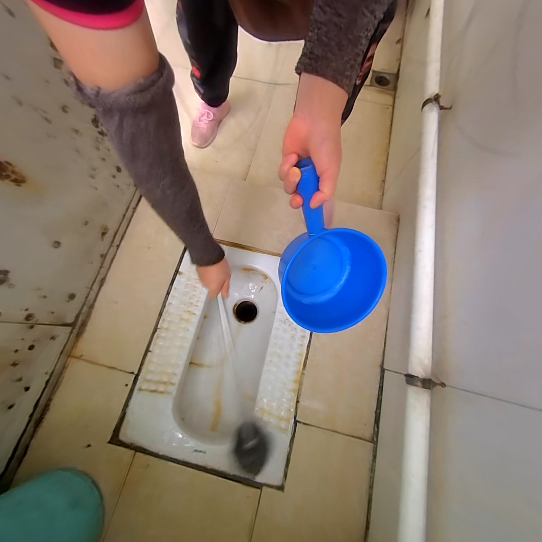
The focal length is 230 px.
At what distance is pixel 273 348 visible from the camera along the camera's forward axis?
2.017 feet

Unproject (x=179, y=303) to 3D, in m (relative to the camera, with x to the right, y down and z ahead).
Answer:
(-0.253, 0.089, 0.643)

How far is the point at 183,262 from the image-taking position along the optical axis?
669 mm

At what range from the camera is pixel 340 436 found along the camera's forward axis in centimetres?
54.0

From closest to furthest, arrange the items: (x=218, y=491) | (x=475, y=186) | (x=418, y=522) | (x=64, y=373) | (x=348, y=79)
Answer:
1. (x=348, y=79)
2. (x=418, y=522)
3. (x=475, y=186)
4. (x=218, y=491)
5. (x=64, y=373)

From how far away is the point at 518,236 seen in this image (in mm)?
301

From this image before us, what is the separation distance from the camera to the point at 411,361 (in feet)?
1.24

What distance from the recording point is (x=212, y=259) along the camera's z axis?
470mm

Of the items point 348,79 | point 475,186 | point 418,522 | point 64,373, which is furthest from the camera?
point 64,373

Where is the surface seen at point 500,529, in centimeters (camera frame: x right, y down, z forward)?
(24.5, 27.6, 24.8)

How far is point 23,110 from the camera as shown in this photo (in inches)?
15.29

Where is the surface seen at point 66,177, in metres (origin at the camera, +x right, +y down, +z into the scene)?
(-0.422, -0.193, 0.479)

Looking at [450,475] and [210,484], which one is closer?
[450,475]

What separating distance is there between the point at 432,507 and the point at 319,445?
9.75 inches

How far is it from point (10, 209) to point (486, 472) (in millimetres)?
795

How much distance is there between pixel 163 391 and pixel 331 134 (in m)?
0.64

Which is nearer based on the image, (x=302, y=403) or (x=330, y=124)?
(x=330, y=124)

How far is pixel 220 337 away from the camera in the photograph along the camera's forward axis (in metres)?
0.70

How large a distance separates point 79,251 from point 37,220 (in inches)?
4.63

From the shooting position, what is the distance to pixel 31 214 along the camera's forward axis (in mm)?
434

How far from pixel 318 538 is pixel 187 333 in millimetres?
525

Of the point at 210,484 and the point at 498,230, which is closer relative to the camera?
the point at 498,230

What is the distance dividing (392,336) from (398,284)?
5.29 inches
